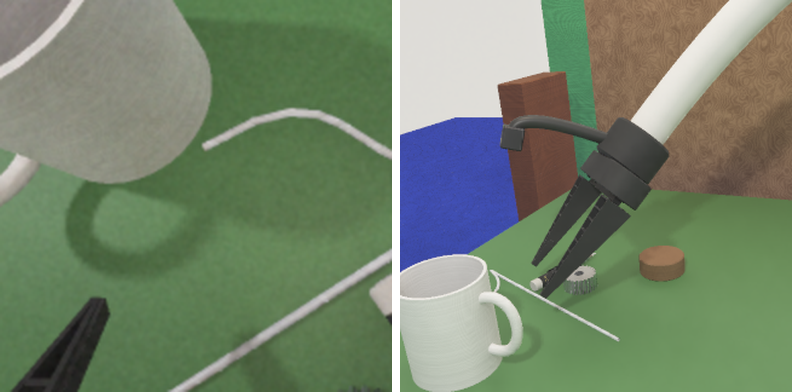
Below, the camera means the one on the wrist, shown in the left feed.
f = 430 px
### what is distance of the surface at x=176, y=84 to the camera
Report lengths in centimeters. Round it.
Roughly 16 cm from the viewpoint.

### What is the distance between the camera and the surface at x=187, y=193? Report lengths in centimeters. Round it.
The surface at x=187, y=193 sits about 19 cm away.

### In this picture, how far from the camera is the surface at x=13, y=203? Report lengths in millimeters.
About 218 mm.

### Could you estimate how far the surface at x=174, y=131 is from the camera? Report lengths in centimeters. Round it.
About 18 cm.

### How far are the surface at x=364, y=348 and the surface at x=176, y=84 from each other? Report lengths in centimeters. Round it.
Close to 12 cm.

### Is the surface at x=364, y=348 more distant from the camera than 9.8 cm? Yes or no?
Yes

